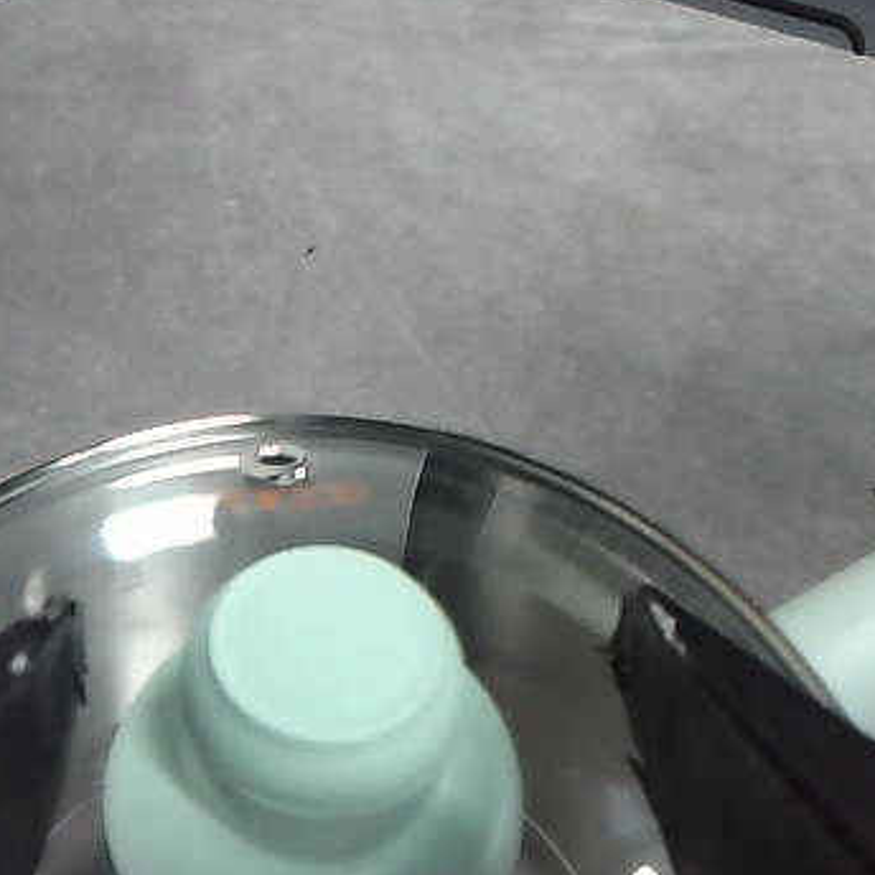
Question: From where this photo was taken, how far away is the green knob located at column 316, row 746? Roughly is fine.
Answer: 12 cm

